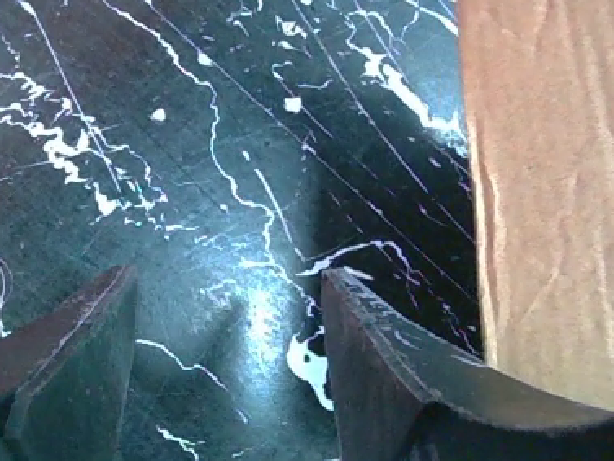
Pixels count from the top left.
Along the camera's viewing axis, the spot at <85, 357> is 9.9 cm out.
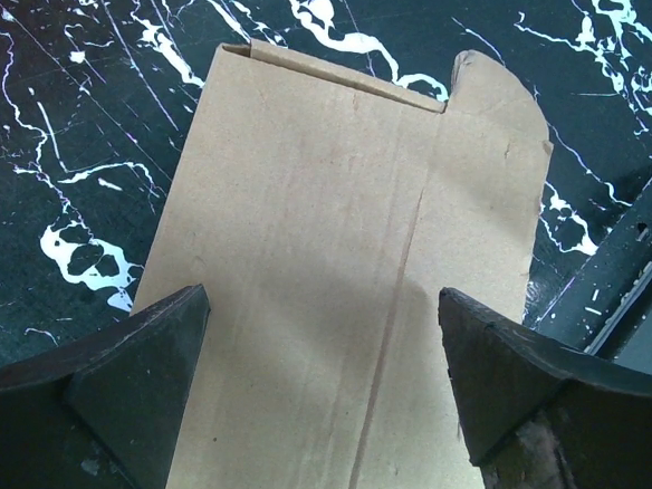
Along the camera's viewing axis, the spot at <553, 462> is 7.6 cm out.
